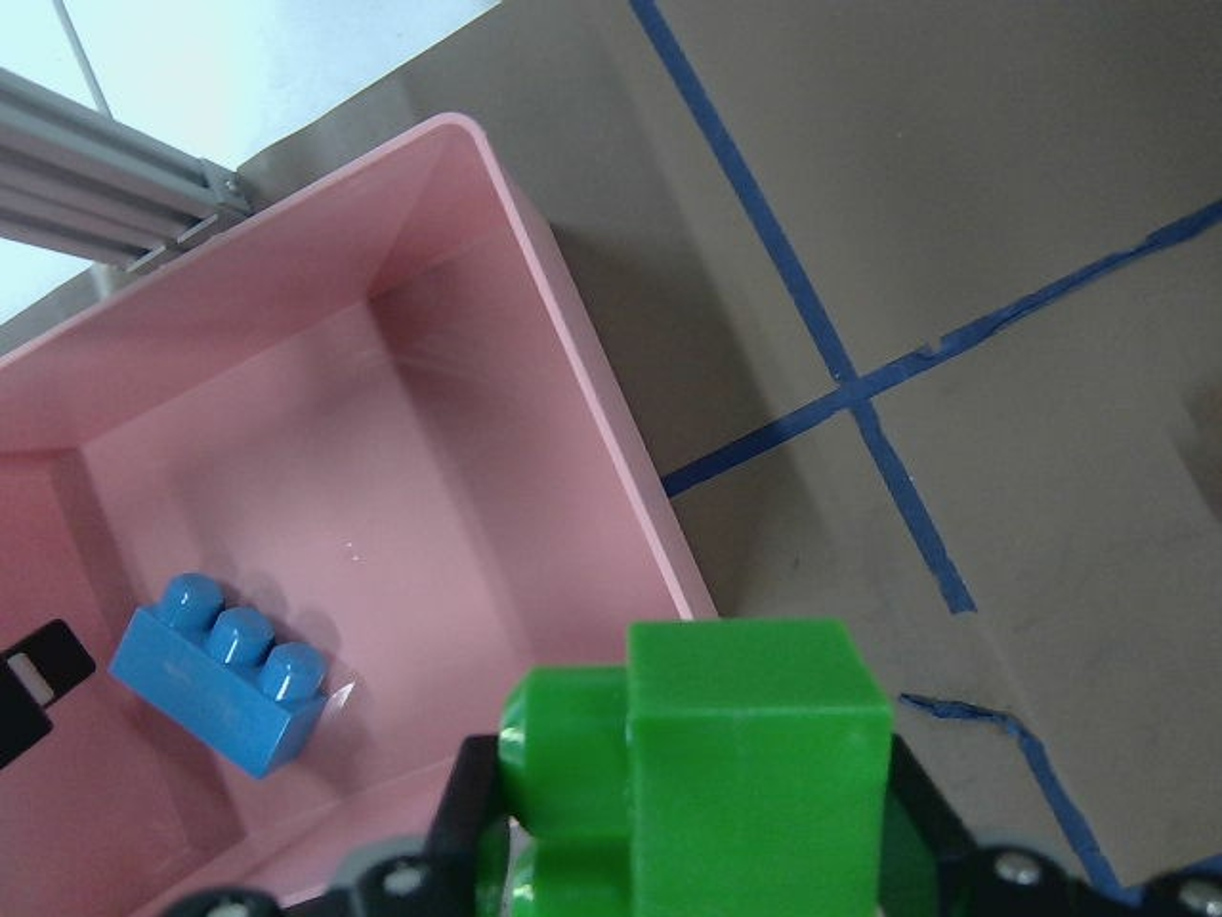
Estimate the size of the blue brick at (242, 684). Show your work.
Real size ≈ 10.0 cm
Edge pixels: (136, 611), (309, 730)
Size in the image = √((309 − 136)² + (730 − 611)²) = 210 px
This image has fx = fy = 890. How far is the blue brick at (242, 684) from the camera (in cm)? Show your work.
Distance = focal length × real size ÷ size in the image = 890 × 10.0 ÷ 210 = 42.4 cm
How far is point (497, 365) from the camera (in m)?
0.416
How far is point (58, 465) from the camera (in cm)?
47.0
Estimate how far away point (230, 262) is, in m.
0.347
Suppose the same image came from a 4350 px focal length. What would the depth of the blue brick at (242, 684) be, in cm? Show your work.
Distance = focal length × real size ÷ size in the image = 4350 × 10.0 ÷ 210 = 207.1 cm
